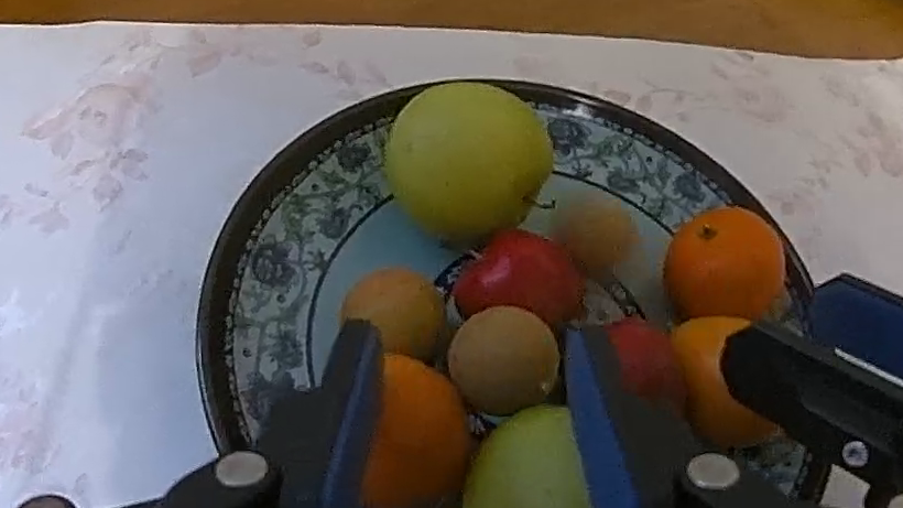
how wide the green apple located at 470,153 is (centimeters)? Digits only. 4.2
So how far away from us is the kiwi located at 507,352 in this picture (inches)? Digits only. 5.7
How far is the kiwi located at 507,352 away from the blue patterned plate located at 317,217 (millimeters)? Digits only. 72
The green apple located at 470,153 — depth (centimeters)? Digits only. 17.2
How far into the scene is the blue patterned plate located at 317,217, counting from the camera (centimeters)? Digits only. 18.8
